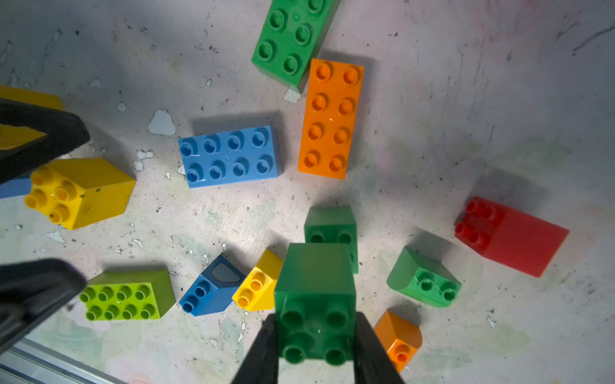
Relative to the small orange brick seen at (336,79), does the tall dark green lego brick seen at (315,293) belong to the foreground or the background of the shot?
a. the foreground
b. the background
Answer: a
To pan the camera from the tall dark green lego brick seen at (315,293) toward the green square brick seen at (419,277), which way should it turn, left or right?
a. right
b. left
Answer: a
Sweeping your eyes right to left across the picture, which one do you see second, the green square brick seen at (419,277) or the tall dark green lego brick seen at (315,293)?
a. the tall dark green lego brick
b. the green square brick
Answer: a
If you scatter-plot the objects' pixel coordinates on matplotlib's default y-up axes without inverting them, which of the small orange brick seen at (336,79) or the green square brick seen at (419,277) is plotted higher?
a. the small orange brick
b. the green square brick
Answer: b
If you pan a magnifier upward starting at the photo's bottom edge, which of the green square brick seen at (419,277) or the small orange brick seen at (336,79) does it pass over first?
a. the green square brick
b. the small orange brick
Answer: a
